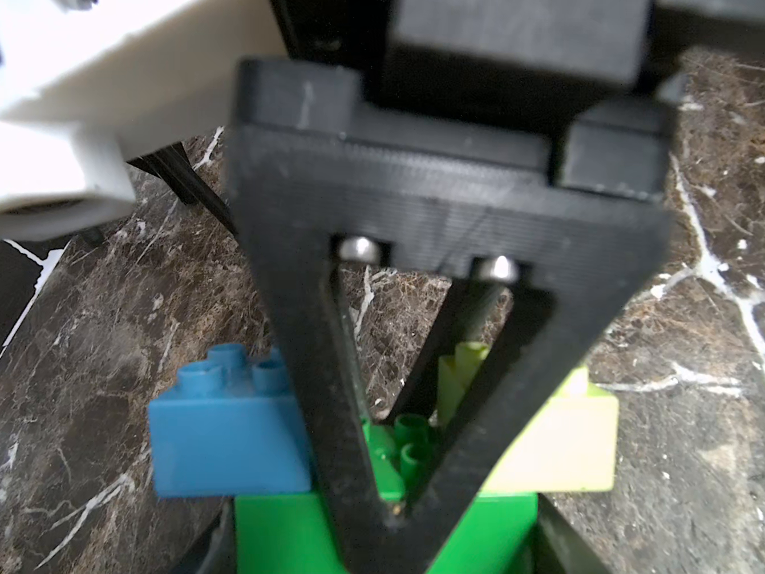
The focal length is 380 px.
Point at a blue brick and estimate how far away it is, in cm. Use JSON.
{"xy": [229, 435], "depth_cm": 7.5}
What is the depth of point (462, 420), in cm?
7.0
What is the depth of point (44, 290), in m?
0.41
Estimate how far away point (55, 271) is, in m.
0.42
